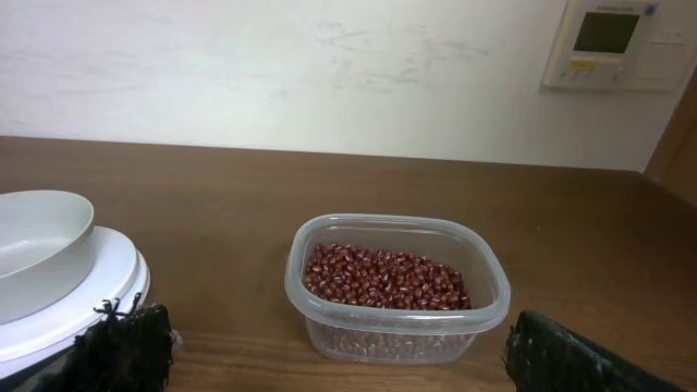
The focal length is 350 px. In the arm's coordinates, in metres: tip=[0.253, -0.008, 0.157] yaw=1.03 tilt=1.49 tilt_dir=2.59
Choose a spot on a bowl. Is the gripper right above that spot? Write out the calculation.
Bowl: pixel (29, 217)
Where the gripper would land: below the picture
Gap right in the picture: about -0.263 m
Gap up in the picture: about 0.182 m
Picture right, in the arm's axes = (cos(yaw), sin(yaw)) = (cos(1.03), sin(1.03)) = (0.515, 0.857)
Picture up, in the arm's axes = (-sin(yaw), cos(yaw)) = (-0.857, 0.515)
Move = gap right * picture right + gap up * picture up = -0.263 * (0.515, 0.857) + 0.182 * (-0.857, 0.515) = (-0.291, -0.132) m
Goal = tip + move = (0.253, -0.008) + (-0.291, -0.132) = (-0.038, -0.140) m
Distance to move = sqrt((-0.291)^2 + (-0.132)^2) = 0.320 m
Lined up (within 0.02 m)? 0.320 >= 0.02, so no
